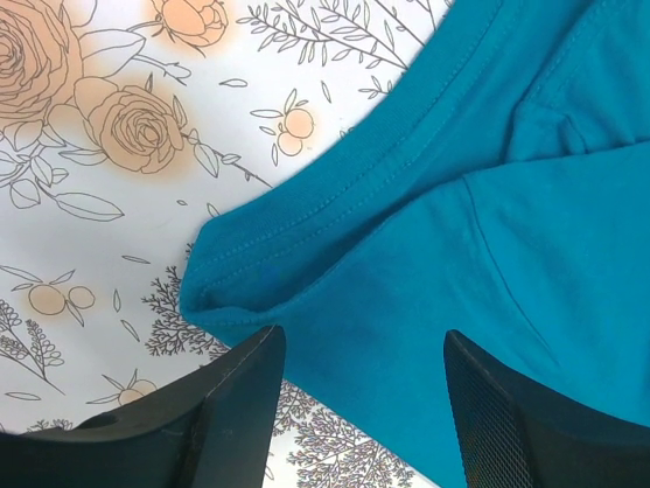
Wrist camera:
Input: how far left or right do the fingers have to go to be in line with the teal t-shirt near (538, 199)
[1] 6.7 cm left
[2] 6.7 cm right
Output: [2] 6.7 cm right
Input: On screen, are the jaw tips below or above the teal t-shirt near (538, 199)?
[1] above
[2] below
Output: [2] below
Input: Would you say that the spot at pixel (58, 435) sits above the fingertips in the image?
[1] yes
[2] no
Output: [2] no
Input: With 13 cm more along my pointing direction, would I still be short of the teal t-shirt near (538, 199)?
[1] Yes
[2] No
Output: [2] No
